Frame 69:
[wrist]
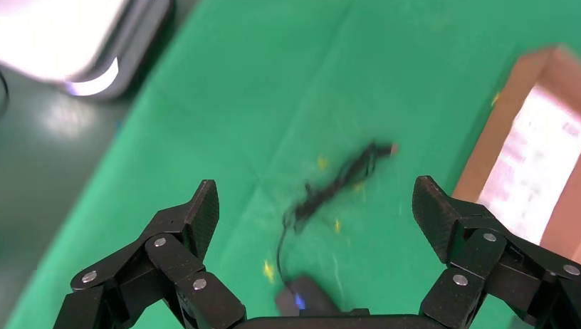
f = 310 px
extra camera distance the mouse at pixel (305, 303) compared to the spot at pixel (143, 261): 0.276 meters.
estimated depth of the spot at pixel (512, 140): 0.442 meters.
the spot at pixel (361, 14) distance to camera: 0.387 meters.
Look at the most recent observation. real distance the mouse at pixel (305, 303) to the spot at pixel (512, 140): 0.372 meters.
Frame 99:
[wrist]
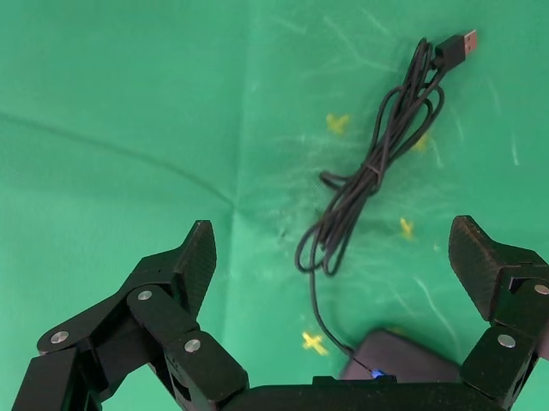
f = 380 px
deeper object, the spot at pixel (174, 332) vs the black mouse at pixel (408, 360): The black mouse at pixel (408, 360).
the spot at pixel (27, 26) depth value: 0.217 meters.
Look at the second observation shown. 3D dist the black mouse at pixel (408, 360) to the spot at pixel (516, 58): 0.221 meters.
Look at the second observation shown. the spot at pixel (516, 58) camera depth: 0.236 meters.
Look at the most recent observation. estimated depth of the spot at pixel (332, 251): 0.237 meters.
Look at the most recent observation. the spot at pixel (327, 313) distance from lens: 0.259 meters.
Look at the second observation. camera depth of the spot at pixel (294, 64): 0.230 meters.
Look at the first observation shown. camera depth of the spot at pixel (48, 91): 0.318 meters.
